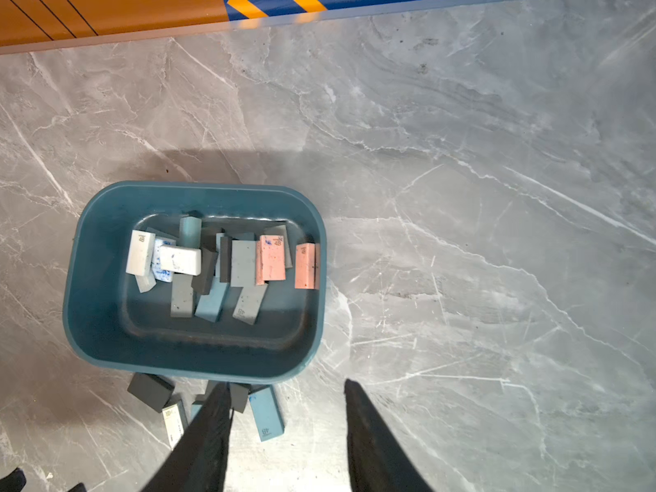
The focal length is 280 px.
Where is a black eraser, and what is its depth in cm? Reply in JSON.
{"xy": [152, 390], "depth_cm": 29.7}
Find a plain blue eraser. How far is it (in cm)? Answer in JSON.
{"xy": [264, 407], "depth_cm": 28.4}
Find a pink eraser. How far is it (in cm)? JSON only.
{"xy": [272, 243], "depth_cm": 29.1}
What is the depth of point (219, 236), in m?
0.30
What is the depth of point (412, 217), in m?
0.31
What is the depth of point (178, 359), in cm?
26.5
